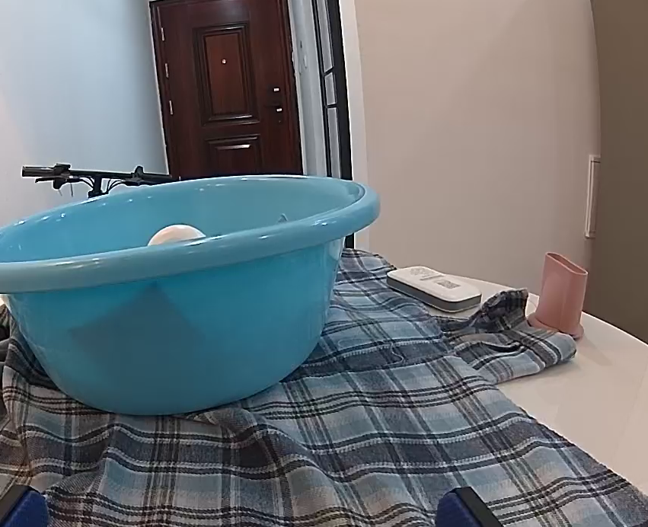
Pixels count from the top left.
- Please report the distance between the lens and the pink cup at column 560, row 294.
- 37.2 cm.
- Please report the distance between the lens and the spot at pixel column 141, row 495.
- 20.4 cm.
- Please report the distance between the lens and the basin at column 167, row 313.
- 21.9 cm.
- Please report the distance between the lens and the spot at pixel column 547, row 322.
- 38.2 cm.
